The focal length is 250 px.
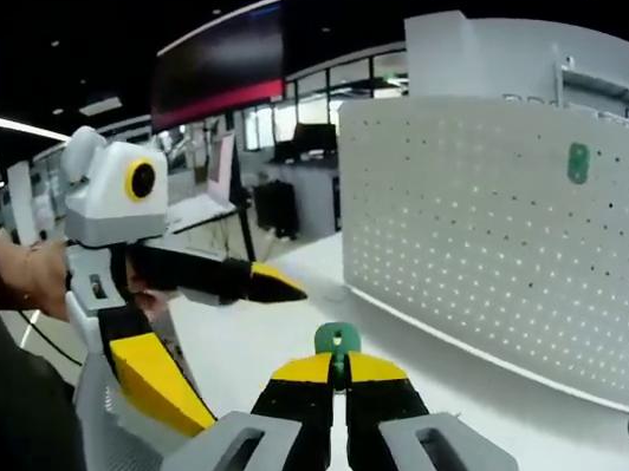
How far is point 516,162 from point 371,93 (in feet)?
13.03

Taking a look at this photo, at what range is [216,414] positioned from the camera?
26.4 centimetres

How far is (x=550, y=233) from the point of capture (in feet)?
0.63

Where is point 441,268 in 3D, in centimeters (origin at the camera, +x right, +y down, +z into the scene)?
(18.6, 4.9, 33.3)

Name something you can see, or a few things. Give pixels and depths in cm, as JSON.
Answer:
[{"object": "green hook assembly", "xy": [337, 338], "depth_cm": 12.2}]

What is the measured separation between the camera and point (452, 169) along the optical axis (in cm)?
27.6

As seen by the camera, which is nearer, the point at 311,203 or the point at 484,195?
the point at 484,195

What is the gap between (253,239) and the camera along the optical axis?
2.87m

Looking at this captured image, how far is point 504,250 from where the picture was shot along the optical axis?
9.73 inches

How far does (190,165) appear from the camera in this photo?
4.15 meters

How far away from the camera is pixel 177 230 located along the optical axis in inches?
26.39

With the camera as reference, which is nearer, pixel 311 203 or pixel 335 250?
pixel 335 250

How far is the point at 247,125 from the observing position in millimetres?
5086

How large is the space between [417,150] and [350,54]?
427.5 cm

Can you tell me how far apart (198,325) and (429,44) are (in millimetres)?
3092

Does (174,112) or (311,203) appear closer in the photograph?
(174,112)

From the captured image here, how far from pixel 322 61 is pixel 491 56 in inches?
123.91

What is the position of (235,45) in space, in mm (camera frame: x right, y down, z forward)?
(-247, -554, 552)
